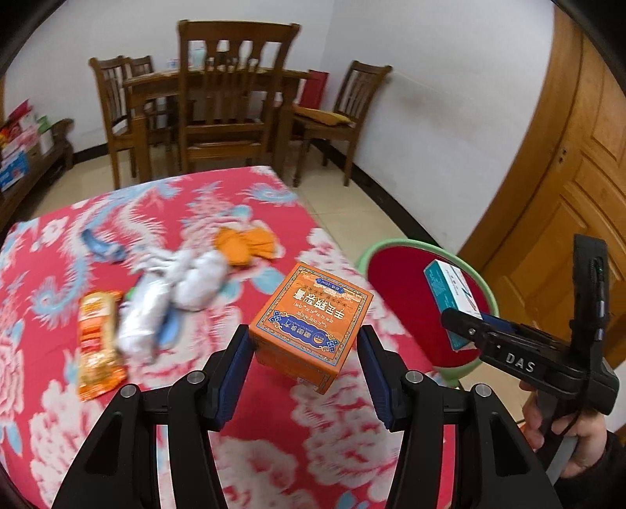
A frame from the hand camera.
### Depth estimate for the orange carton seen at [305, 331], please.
It's about 11 cm away.

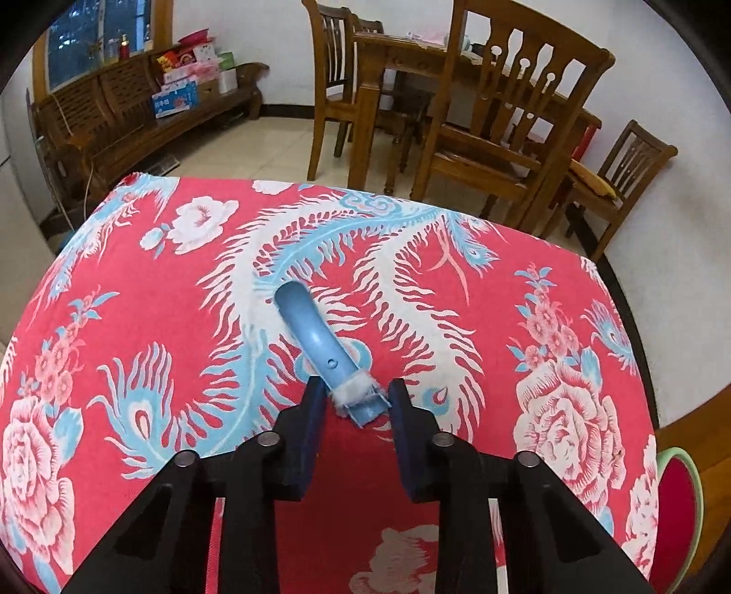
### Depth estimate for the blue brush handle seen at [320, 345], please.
It's about 13 cm away.

